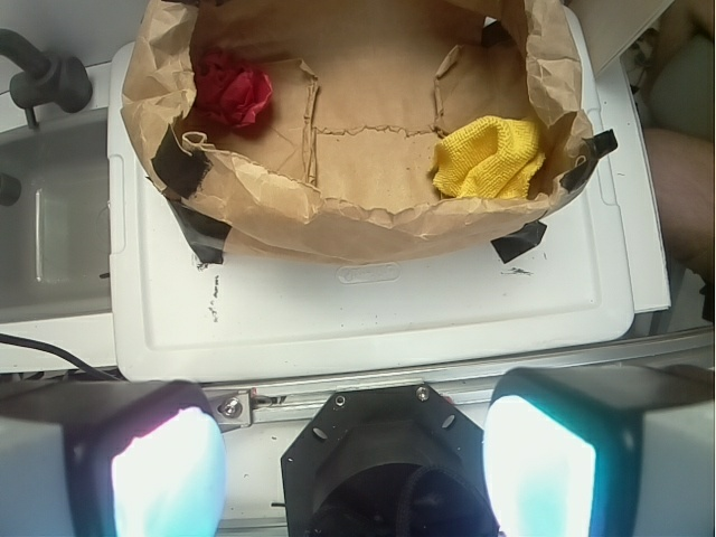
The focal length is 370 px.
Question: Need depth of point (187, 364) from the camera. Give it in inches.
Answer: ~11.0 in

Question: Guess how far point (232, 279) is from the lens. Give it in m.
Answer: ~0.285 m

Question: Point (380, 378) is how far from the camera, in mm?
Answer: ~271 mm

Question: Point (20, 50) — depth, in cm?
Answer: ~25.7 cm

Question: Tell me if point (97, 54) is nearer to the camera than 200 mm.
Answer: No

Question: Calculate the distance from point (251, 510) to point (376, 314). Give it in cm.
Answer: ~17.8 cm

